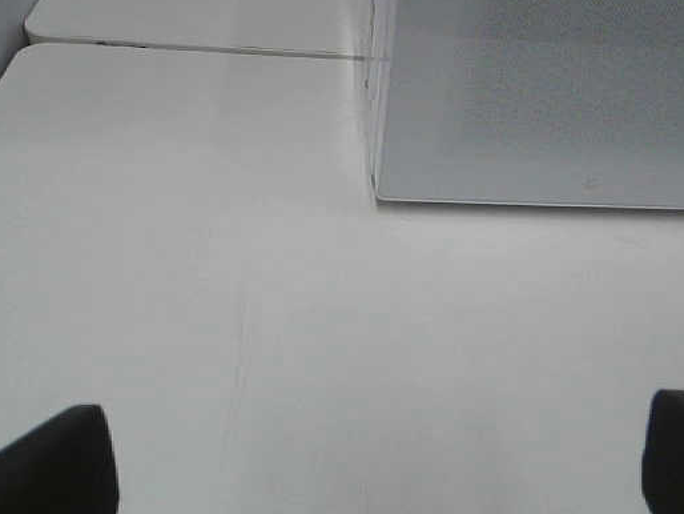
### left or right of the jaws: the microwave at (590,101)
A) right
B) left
A

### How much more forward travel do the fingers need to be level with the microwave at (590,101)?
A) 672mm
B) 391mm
B

